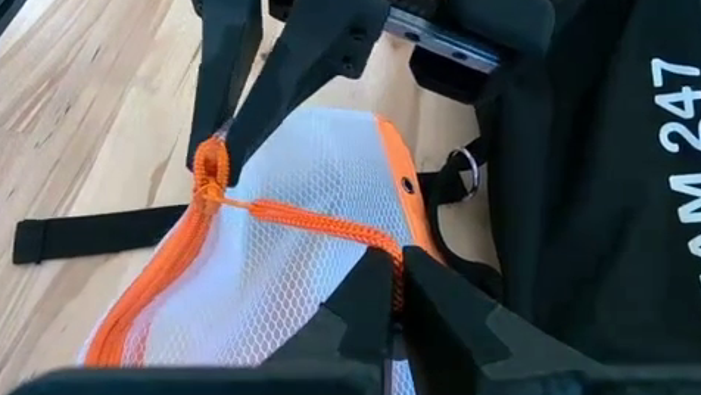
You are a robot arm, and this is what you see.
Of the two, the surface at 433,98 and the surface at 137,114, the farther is the surface at 433,98.
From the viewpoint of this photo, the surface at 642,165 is 14 in away.
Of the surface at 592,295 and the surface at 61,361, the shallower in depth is the surface at 61,361.
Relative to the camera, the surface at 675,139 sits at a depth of 14 in.
